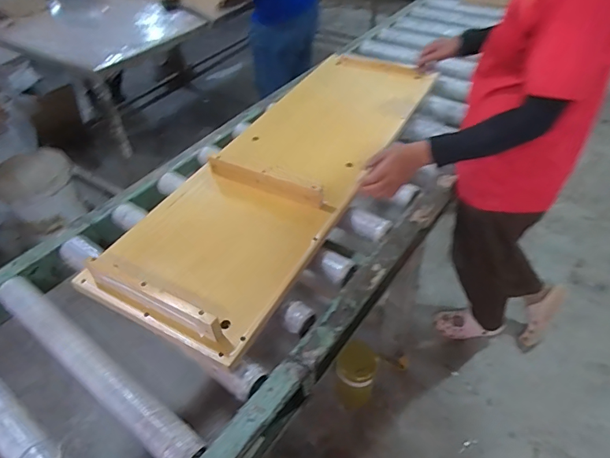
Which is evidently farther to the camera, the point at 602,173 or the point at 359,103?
the point at 602,173

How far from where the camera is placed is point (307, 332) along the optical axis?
790 millimetres

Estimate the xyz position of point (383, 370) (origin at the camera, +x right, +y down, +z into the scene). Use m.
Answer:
(0.274, 0.496, 1.492)

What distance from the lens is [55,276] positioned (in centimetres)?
95.0

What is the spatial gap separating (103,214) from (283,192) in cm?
44.7

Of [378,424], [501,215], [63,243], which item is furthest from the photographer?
[378,424]

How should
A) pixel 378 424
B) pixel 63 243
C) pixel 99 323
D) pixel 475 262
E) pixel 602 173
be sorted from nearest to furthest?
pixel 63 243 < pixel 475 262 < pixel 378 424 < pixel 99 323 < pixel 602 173

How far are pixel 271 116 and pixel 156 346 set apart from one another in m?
0.922

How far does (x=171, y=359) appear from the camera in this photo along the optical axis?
4.983ft

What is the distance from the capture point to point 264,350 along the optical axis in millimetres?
1351

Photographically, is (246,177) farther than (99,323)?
No

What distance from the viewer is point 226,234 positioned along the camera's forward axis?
3.063ft

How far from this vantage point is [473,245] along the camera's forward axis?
1.199m

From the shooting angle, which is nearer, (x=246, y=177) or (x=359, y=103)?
(x=246, y=177)

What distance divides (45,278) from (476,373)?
137.6cm

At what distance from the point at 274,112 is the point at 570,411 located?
133.0 centimetres

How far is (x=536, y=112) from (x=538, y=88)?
4.4 cm

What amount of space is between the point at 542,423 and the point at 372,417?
53.6 cm

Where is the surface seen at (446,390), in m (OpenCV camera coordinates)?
(0.481, 0.547, 1.450)

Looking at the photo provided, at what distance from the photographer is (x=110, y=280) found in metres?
0.779

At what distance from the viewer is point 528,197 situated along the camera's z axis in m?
1.048

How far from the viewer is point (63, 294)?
1.475 metres

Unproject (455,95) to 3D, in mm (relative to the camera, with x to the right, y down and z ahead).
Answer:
(514, -455, 1465)
